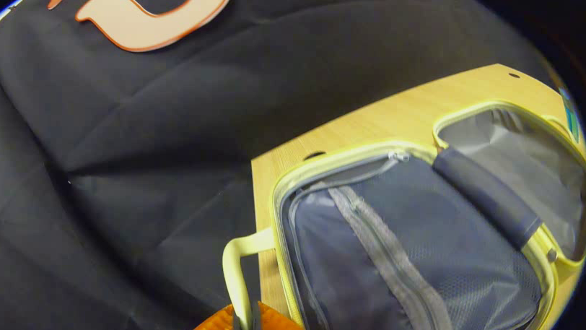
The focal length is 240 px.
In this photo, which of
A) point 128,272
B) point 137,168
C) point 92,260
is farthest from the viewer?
point 137,168

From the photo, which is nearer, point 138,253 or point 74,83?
point 74,83

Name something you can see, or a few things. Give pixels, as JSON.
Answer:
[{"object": "lid", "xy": [405, 266]}]

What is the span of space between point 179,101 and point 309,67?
310 millimetres

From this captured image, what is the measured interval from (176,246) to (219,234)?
0.420 ft

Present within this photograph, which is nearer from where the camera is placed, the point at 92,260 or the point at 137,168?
the point at 92,260

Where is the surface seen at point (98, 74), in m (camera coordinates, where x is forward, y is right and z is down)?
(0.353, -0.413, -0.270)

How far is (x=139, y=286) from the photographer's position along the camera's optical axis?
0.394 metres

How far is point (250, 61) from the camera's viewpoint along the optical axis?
460 millimetres

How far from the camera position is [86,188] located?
417mm

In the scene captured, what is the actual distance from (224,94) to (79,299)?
60.1 cm

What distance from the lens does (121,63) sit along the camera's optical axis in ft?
1.195

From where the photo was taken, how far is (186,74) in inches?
17.03

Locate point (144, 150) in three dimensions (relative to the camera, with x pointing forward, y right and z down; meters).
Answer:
(0.491, -0.362, -0.056)

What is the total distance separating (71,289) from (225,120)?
1.823ft

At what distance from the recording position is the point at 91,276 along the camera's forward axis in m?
0.290

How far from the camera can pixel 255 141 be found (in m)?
0.579

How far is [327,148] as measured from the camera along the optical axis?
0.525 m
